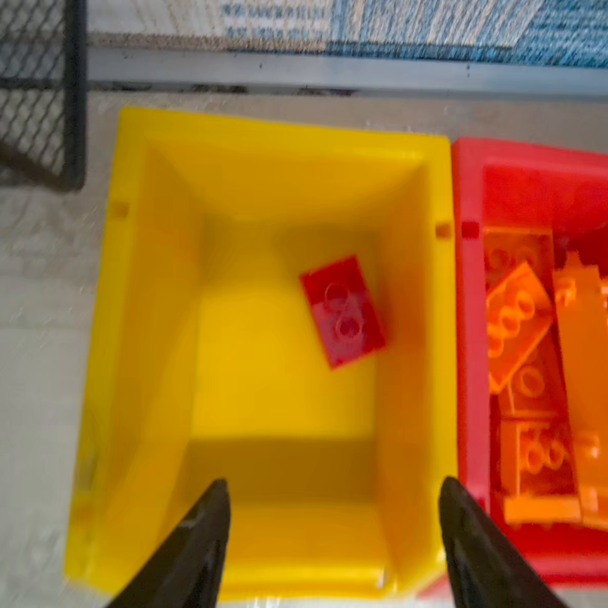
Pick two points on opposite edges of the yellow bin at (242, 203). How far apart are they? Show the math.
Physical size ≈ 12.0 cm
Opposite edges: (90, 347), (455, 382)
Size in pixels = √((455 − 90)² + (382 − 347)²) = 367 px
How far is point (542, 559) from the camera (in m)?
0.15
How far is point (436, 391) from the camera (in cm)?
11.9
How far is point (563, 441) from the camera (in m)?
0.18
